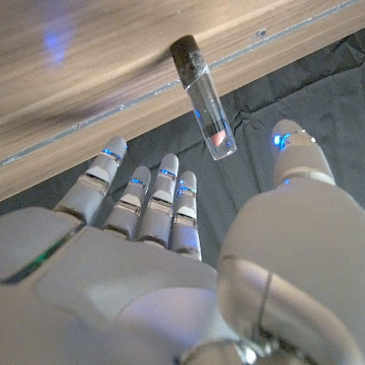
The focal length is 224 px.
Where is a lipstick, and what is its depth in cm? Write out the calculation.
Pixel: (205, 96)
Edge pixels: (192, 101), (215, 92)
Size in the image = sqrt((215 - 192)^2 + (101 - 92)^2) = 25 px
True size: about 1.7 cm
Distance from the camera = focal length * true size / size in the image = 224 * 1.7 / 25 = 15.2 cm
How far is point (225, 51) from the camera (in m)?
0.21
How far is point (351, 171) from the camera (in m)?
0.72
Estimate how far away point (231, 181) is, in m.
0.65
